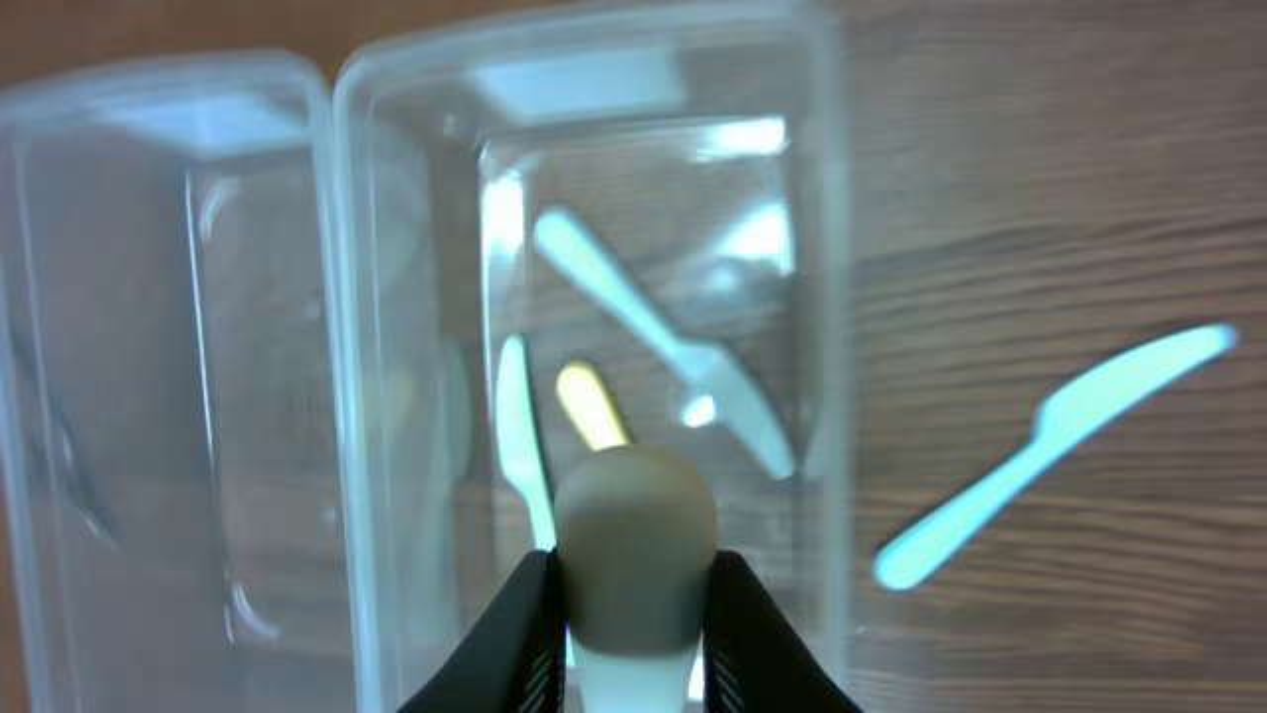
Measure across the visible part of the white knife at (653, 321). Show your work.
Real span ≈ 17.2 cm
Edge pixels: (541, 214), (793, 455)
Span in the image = √((793 − 541)² + (455 − 214)²) = 349 px
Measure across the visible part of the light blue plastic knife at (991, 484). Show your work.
Real span ≈ 17.3 cm
Edge pixels: (876, 572), (1199, 326)
Span in the image = √((1199 − 876)² + (572 − 326)²) = 406 px
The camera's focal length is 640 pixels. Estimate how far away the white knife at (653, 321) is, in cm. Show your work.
Distance from the camera = focal length × real span / span in the image = 640 × 17.2 / 349 = 31.5 cm
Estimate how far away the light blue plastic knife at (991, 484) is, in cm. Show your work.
Distance from the camera = focal length × real span / span in the image = 640 × 17.3 / 406 = 27.3 cm
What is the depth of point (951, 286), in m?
0.29
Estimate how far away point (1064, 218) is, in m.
0.28
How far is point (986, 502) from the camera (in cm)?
29.3
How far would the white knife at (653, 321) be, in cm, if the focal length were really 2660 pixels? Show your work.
Distance from the camera = focal length × real span / span in the image = 2660 × 17.2 / 349 = 131.1 cm
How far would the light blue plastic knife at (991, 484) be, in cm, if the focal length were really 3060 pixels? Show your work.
Distance from the camera = focal length × real span / span in the image = 3060 × 17.3 / 406 = 130.4 cm
